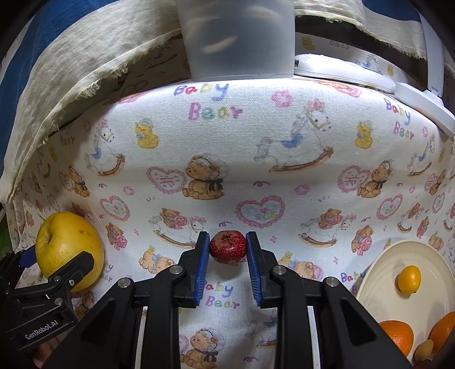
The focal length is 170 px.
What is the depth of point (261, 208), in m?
0.125
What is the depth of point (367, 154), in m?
0.086
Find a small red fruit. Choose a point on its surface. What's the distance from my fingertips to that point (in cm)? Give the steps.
Where the fingertips would meet: at (229, 239), depth ≈ 12.9 cm
Small red fruit: at (227, 247), depth ≈ 10.7 cm
Forward = object depth - fingertip depth = 10.7 - 12.9 = -2.2 cm
Right of the fingertips ≈ -0.1 cm
Down from the fingertips ≈ -0.1 cm
Total distance = √(forward² + right² + down²) = √((-2.2)² + (-0.1)² + (-0.1)²) = 2.2 cm
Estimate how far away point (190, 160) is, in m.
0.101
